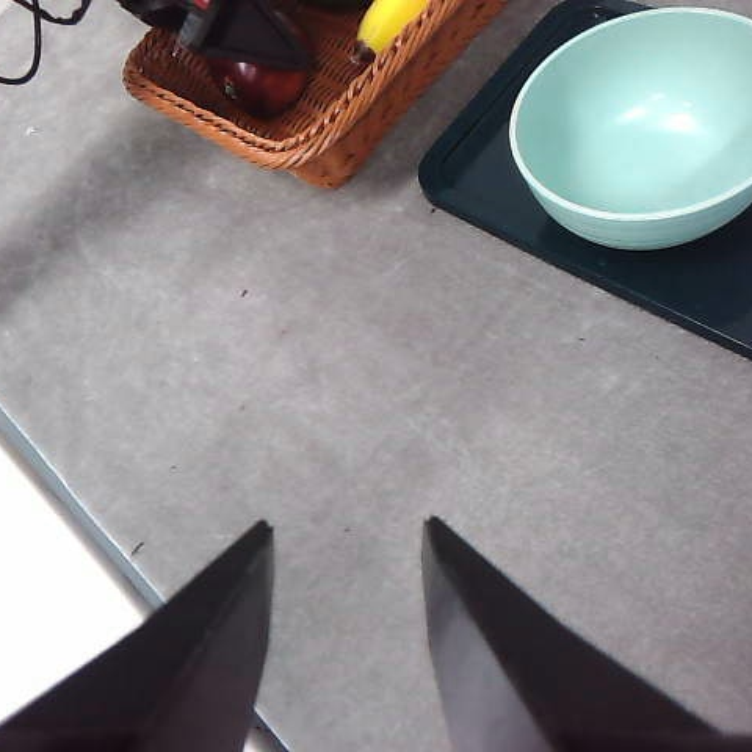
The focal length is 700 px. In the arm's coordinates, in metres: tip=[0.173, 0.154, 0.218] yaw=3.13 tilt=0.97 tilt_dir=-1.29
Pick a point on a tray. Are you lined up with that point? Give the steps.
Tray: pixel (751, 285)
Where the gripper would land, going straight down: (532, 691)
Error right in the image ≈ 0.117 m
Error up in the image ≈ 0.160 m
Image right, in the arm's axes = (cos(yaw), sin(yaw)) = (cos(3.13), sin(3.13)) = (-1.000, 0.012)
Image up, in the arm's axes = (-sin(yaw), cos(yaw)) = (-0.012, -1.000)
Move = error right * image right + error up * image up = 0.117 * (-1.000, 0.012) + 0.160 * (-0.012, -1.000) = (-0.119, -0.159) m
Goal = tip + move = (0.173, 0.154) + (-0.119, -0.159) = (0.054, -0.005) m
Length of the move = sqrt((-0.119)^2 + (-0.159)^2) = 0.199 m
Lined up (within 0.02 m)? 0.199 >= 0.02, so no
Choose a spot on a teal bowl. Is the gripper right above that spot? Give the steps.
Teal bowl: pixel (661, 118)
Where the gripper would land, going straight down: (532, 691)
Error right in the image ≈ 0.102 m
Error up in the image ≈ 0.261 m
Image right, in the arm's axes = (cos(yaw), sin(yaw)) = (cos(3.13), sin(3.13)) = (-1.000, 0.012)
Image up, in the arm's axes = (-sin(yaw), cos(yaw)) = (-0.012, -1.000)
Move = error right * image right + error up * image up = 0.102 * (-1.000, 0.012) + 0.261 * (-0.012, -1.000) = (-0.105, -0.260) m
Goal = tip + move = (0.173, 0.154) + (-0.105, -0.260) = (0.068, -0.106) m
Length of the move = sqrt((-0.105)^2 + (-0.260)^2) = 0.280 m
Lined up (within 0.02 m)? 0.280 >= 0.02, so no
